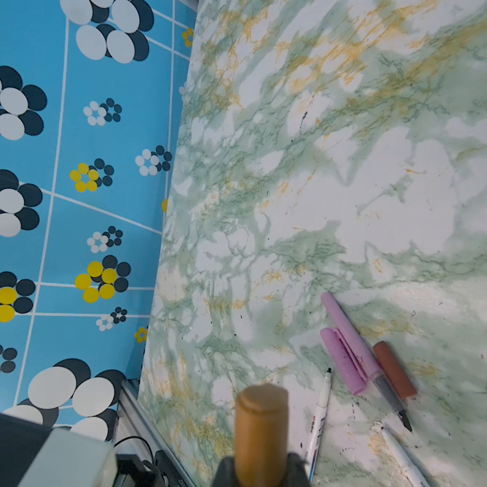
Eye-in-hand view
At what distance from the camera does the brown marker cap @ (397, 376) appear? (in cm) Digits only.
24.9

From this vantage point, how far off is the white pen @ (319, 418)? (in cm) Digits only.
30.2

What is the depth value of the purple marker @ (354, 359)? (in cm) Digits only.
28.3

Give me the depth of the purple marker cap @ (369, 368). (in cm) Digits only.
26.6

